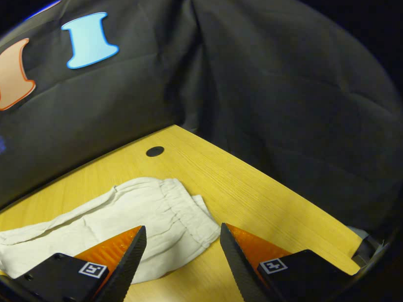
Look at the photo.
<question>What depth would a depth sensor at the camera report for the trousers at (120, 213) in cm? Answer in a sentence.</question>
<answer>The camera is 24.1 cm from the trousers at (120, 213).</answer>
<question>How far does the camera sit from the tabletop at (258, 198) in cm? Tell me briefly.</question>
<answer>Approximately 24.9 cm.</answer>
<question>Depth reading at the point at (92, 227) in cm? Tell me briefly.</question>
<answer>Roughly 21.3 cm.</answer>
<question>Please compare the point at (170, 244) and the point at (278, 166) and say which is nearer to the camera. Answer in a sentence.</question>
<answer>The closer one is the point at (170, 244).</answer>
